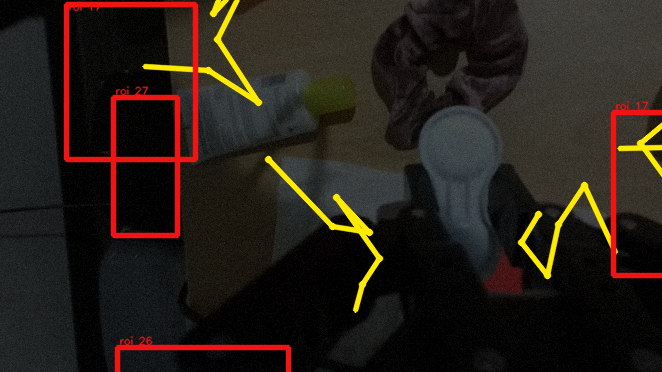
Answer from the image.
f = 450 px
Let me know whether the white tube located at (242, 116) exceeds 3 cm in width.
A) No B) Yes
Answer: B
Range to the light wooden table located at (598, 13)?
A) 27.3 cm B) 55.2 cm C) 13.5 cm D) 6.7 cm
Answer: A
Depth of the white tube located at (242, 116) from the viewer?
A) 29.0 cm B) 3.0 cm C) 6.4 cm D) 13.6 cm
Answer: A
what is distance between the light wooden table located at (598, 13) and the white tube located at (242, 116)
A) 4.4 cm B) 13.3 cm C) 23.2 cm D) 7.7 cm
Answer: C
